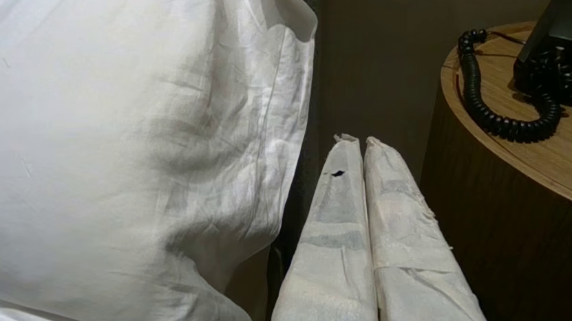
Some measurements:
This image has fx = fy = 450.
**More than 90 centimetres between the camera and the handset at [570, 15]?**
nope

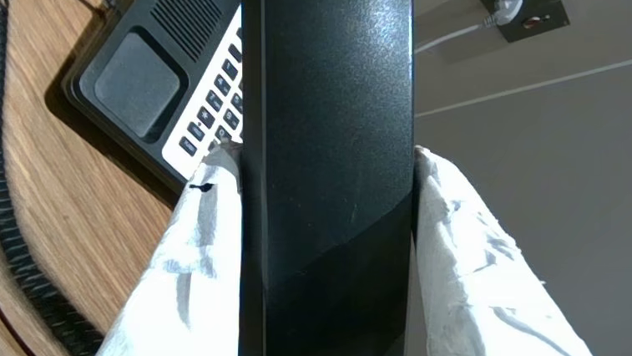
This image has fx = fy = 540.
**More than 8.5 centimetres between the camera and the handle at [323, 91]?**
yep

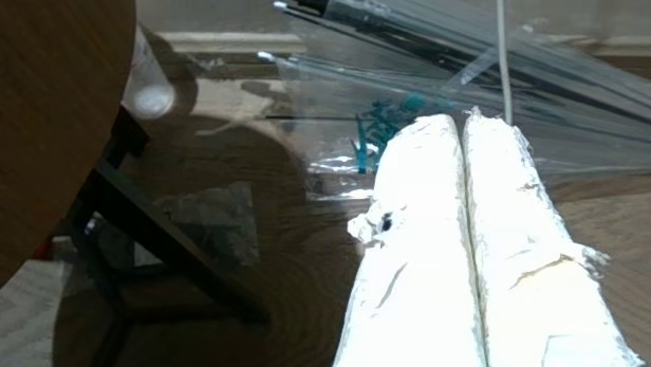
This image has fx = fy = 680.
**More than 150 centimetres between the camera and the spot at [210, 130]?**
nope

